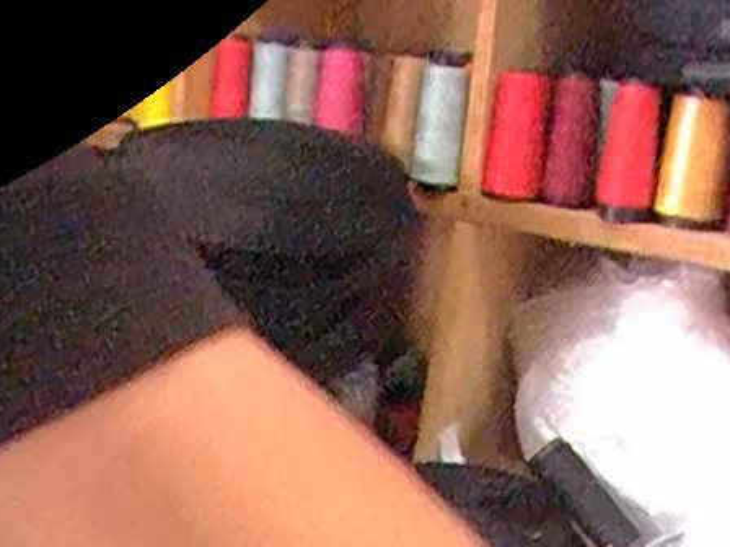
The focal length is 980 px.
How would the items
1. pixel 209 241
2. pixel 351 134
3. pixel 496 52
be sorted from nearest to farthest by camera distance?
pixel 496 52, pixel 351 134, pixel 209 241

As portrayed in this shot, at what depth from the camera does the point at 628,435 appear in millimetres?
850

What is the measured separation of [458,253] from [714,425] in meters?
0.262

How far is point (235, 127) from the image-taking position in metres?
1.003

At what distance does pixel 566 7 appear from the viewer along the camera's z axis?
31.81 inches

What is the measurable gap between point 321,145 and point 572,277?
27.7 centimetres

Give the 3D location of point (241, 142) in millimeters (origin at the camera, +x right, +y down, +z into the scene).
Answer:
(-125, -133, 999)

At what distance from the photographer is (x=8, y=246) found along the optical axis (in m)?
1.067

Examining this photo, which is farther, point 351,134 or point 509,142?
point 351,134

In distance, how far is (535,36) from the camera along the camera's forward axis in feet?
2.692

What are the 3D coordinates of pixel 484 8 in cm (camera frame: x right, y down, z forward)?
(9.9, -21.9, 80.6)

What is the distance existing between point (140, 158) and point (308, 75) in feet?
0.711

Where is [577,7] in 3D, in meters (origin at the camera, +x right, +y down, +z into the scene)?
(0.174, -0.219, 0.798)

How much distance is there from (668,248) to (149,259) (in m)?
0.543

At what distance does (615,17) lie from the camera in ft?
2.554

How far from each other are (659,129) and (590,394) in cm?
24.0

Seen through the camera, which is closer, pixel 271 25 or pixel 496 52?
pixel 496 52

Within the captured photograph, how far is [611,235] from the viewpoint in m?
0.795

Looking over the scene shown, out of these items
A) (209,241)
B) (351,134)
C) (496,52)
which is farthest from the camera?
(209,241)

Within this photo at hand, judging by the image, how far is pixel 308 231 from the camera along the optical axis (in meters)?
0.955

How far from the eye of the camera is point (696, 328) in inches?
31.31

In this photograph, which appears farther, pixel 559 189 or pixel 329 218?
pixel 329 218

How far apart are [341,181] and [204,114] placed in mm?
189
